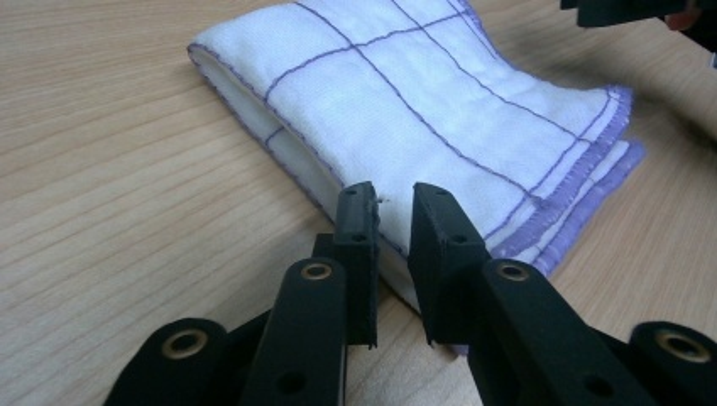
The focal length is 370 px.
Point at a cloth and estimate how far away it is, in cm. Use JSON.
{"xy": [374, 90], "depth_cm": 13.5}
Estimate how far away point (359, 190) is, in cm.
9.5
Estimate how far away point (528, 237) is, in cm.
12.0
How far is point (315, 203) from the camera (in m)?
0.128
